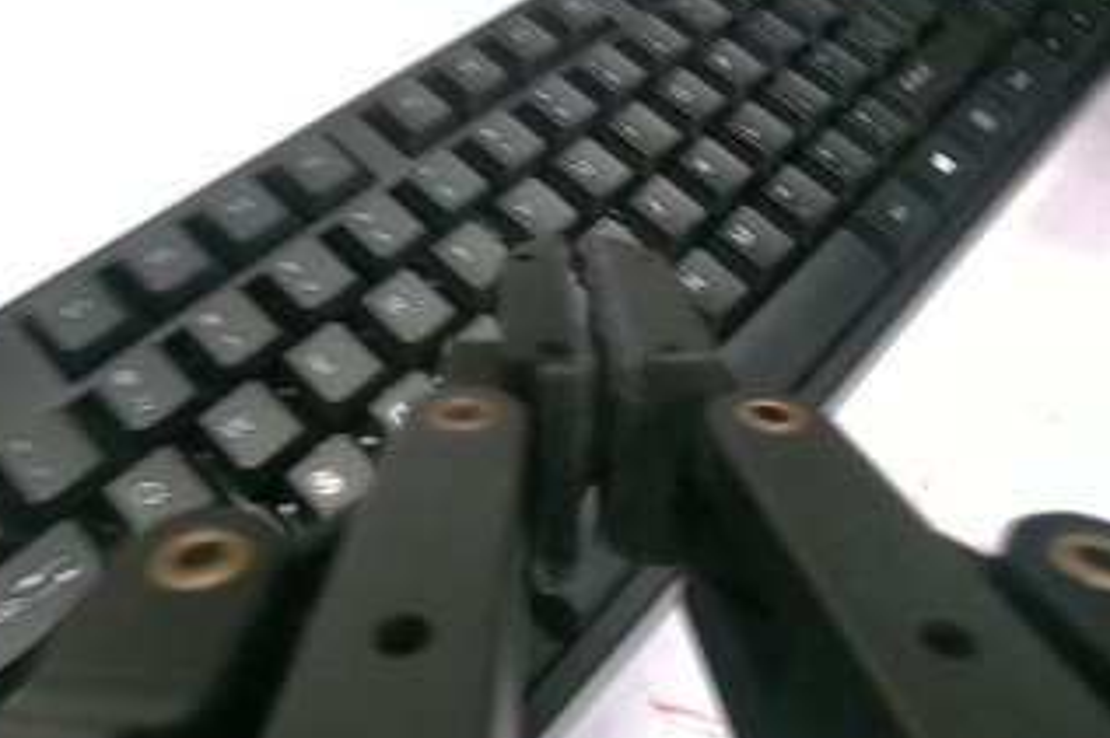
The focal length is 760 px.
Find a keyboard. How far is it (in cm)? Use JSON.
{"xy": [782, 113], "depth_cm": 19.7}
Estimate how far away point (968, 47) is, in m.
0.217
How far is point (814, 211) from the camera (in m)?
0.179
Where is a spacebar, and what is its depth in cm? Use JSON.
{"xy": [786, 334], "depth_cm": 16.2}
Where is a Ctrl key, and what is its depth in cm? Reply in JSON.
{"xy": [8, 610], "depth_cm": 11.8}
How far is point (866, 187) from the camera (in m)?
0.190
